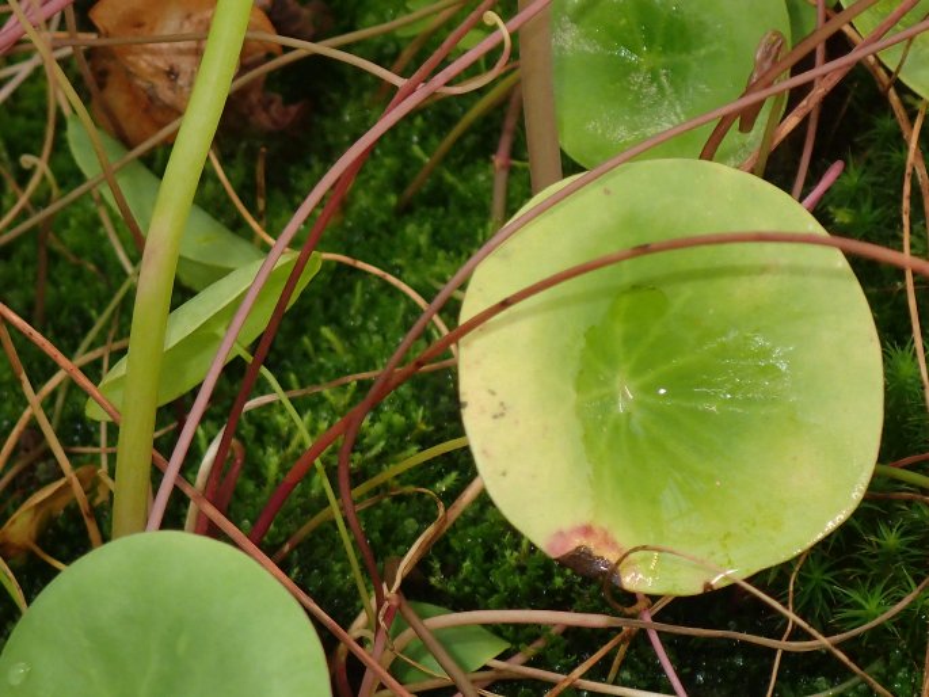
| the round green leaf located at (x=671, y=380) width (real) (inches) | 2.4 |
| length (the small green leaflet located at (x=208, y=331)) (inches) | 1.6 |
